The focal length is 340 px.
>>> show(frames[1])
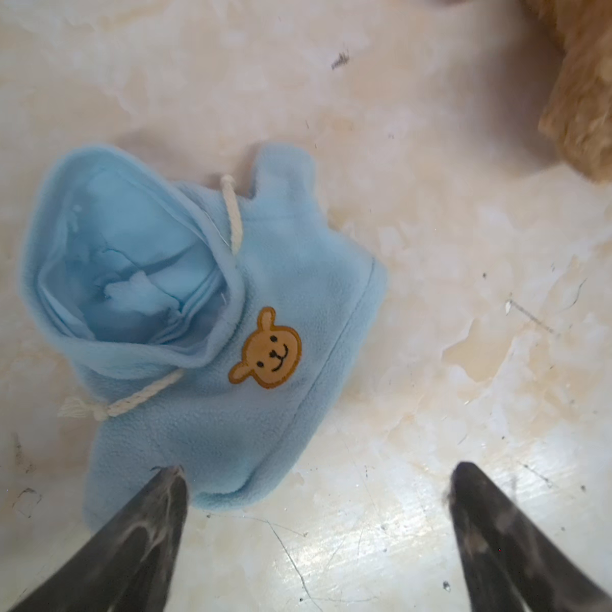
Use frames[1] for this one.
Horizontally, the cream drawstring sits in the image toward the left.
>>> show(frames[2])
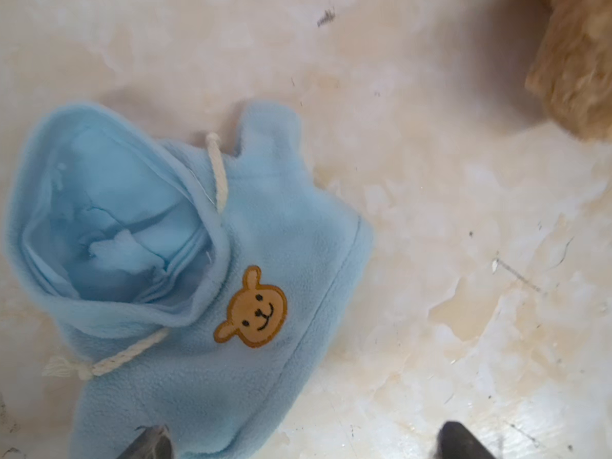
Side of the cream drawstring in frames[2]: left.
